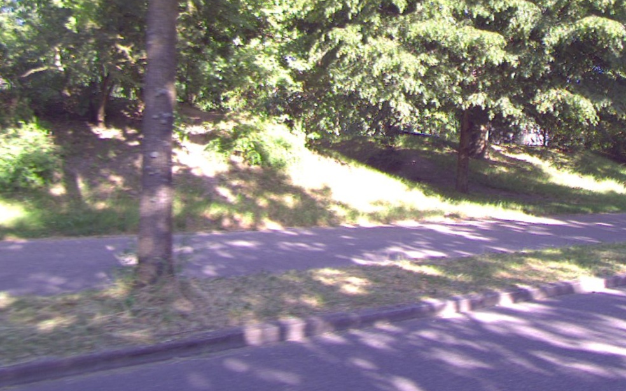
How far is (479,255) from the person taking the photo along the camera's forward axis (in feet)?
29.8

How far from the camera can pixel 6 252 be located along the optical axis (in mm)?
8568

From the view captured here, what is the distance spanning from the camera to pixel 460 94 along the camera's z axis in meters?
14.4

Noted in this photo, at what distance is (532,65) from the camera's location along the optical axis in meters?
13.1

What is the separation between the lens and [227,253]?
29.6 feet

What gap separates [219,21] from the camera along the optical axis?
15648mm

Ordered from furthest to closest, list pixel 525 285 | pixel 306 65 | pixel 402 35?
pixel 306 65 > pixel 402 35 > pixel 525 285

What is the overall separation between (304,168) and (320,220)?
90.9 inches

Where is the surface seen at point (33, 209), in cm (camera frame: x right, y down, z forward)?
(-464, 21, 1088)

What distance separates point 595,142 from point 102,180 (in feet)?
97.2

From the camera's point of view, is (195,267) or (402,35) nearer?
(195,267)

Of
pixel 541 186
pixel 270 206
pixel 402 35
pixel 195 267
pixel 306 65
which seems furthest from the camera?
pixel 541 186

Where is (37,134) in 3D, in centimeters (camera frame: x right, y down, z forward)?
(-536, -117, 1269)

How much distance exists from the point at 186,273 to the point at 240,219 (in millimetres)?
4310

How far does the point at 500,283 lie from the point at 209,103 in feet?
41.0

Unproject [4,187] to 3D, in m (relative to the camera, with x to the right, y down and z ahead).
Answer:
(-5.38, -0.16, 11.43)

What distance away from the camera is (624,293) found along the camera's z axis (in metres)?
7.40

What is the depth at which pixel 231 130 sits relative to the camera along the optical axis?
14.2 meters

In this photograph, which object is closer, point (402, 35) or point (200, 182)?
point (200, 182)

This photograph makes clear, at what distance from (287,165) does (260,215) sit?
8.33 ft

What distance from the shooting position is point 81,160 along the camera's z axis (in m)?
12.8

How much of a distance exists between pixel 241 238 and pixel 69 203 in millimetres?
3319

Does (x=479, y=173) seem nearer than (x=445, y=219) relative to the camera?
No
